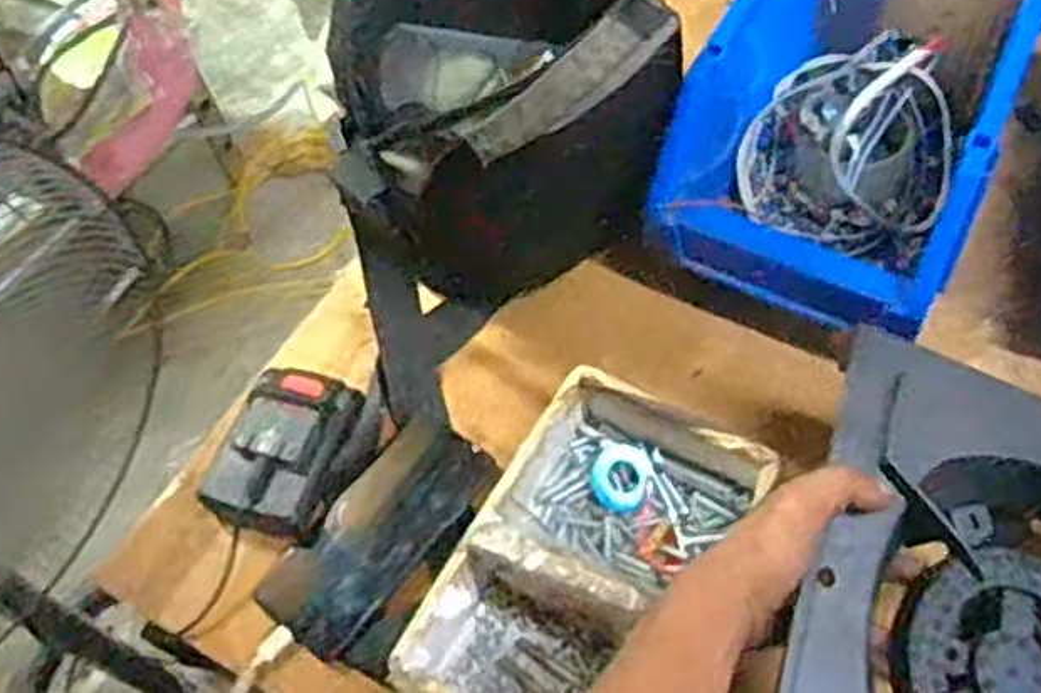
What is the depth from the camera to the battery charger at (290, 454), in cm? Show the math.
Edge pixels: (332, 377), (247, 530)
True size parallel to the image plane: about 11.9 cm
Size in pixels = sqrt((332 - 247)^2 + (530 - 377)^2) = 175 px
Focal length: about 1050 px
Distance = focal length * true size / size in pixels = 1050 * 11.9 / 175 = 71.4 cm
